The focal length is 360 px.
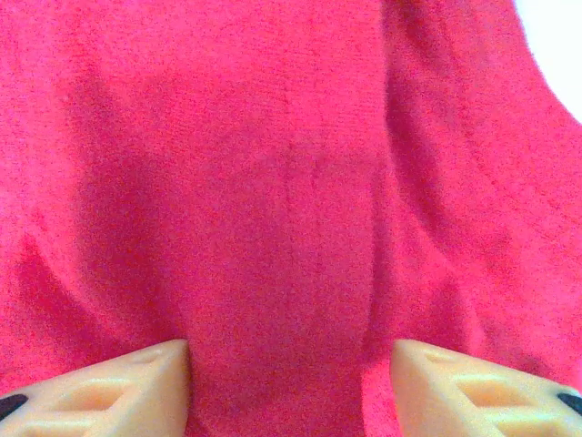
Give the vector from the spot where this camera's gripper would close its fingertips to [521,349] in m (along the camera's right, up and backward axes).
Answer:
(0.072, -0.004, -0.018)

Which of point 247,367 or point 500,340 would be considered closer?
point 247,367

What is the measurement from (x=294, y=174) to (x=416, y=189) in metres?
0.037

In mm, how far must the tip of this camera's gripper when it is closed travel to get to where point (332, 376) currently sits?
11

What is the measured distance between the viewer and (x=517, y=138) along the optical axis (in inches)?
3.81

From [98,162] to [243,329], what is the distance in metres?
0.050

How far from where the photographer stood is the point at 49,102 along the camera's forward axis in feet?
0.244

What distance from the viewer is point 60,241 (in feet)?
0.268

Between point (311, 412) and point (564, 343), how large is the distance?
0.085 meters

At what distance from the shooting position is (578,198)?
0.101 metres

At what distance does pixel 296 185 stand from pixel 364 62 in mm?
31

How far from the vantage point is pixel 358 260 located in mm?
88

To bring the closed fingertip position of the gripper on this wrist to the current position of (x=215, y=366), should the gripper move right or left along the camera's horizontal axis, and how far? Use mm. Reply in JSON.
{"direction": "left", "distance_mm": 19}

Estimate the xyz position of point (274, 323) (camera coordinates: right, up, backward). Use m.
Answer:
(-0.004, -0.025, -0.087)

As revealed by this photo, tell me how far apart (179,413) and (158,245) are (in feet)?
0.130

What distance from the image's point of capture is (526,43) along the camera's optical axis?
0.092 meters

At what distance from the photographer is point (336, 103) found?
79 mm

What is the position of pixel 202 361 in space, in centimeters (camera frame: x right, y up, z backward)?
(-2.2, -3.5, -8.8)

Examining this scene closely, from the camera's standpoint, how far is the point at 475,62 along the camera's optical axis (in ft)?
0.290

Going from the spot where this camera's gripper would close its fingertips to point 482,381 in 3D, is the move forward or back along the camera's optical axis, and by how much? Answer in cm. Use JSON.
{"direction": "back", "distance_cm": 2.2}

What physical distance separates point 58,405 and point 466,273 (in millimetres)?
102

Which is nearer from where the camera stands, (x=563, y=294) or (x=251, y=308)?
(x=251, y=308)

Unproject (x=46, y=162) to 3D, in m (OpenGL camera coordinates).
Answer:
(-0.053, 0.013, -0.077)

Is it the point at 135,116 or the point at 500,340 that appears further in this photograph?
the point at 500,340

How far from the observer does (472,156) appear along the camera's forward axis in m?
0.094
